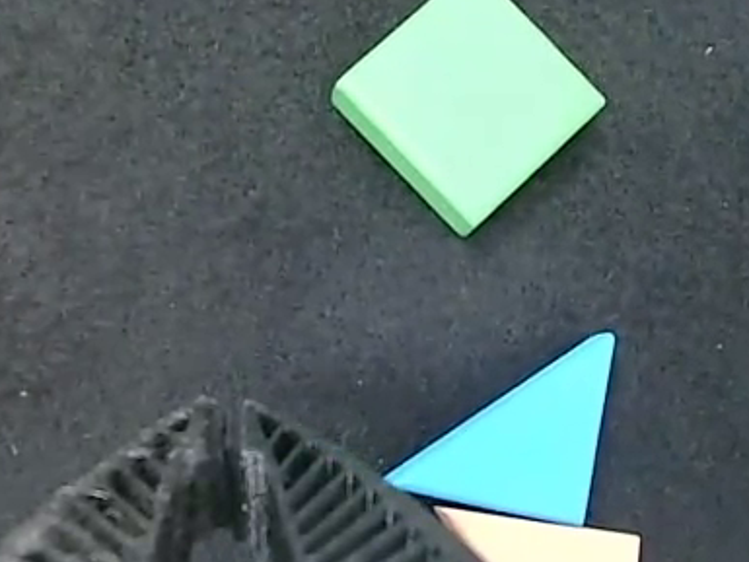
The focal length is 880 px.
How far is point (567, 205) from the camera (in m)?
0.167
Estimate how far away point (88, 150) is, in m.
0.157
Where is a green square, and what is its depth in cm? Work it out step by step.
Pixel: (467, 100)
Opposite edges: (394, 166), (538, 29)
Size in pixels = sqrt((538 - 394)^2 + (166 - 29)^2) = 199 px
Physical size ≈ 3.7 cm
Depth = focal length * physical size / size in pixels = 880 * 3.7 / 199 = 16.4 cm
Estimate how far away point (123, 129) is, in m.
0.159
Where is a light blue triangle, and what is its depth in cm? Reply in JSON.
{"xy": [518, 459], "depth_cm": 15.1}
